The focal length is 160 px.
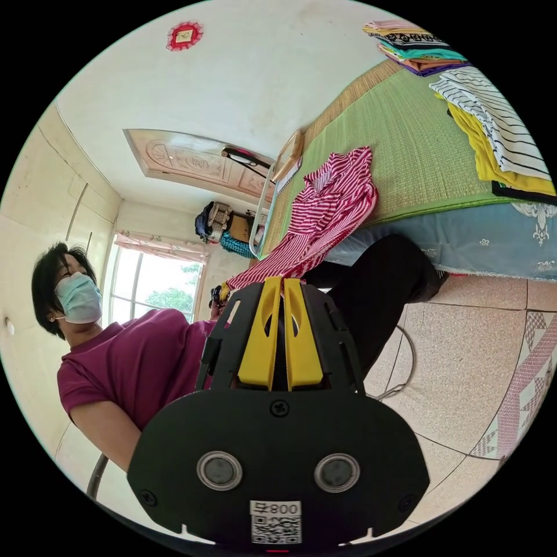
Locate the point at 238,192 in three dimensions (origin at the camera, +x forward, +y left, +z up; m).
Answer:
(2.288, 0.665, 1.414)

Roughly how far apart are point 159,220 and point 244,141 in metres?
2.691

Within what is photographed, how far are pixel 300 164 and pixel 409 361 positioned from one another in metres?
1.376

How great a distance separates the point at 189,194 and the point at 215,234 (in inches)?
34.83

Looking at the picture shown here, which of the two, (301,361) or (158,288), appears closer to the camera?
(301,361)

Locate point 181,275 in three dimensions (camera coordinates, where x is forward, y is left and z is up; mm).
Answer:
(3167, 2162, 152)

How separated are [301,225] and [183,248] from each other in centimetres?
307.1

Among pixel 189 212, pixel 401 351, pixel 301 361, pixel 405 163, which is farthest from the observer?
pixel 189 212

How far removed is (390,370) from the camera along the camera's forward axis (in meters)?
0.727

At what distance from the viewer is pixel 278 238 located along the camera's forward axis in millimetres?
1042

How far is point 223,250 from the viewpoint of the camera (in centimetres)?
329.1

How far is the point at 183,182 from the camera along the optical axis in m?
1.961

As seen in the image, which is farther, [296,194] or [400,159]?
[296,194]

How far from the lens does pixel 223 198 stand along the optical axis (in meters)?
2.351

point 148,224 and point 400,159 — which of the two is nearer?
point 400,159

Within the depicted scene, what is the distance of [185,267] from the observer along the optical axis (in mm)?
3177

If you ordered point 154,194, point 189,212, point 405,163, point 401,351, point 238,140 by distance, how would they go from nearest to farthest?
1. point 405,163
2. point 401,351
3. point 238,140
4. point 154,194
5. point 189,212

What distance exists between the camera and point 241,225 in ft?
8.970

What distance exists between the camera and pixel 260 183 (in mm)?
1971

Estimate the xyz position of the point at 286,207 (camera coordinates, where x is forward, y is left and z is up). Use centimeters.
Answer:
(101.8, -3.6, 50.3)

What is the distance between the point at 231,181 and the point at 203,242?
5.137 ft

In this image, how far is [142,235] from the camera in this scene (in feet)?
8.539

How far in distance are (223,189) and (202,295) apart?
212.5cm
